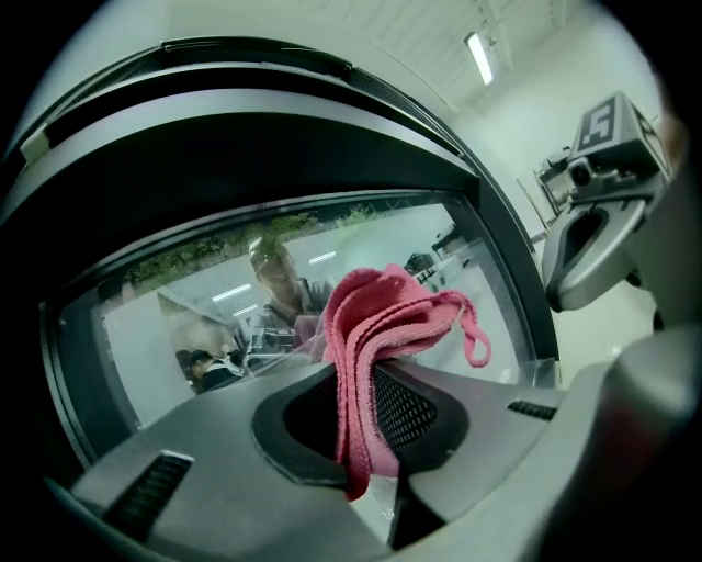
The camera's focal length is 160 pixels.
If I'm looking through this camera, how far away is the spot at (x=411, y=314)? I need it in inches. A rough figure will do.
Around 4 in.

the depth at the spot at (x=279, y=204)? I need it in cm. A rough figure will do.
Roughly 15 cm.

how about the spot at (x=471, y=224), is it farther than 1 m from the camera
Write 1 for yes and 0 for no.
0

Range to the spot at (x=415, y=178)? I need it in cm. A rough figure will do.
Roughly 24 cm from the viewpoint.

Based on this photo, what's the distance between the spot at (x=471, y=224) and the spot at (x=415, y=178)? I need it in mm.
I get 397 mm.

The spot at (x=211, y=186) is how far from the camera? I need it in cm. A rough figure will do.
It's 9 cm away.

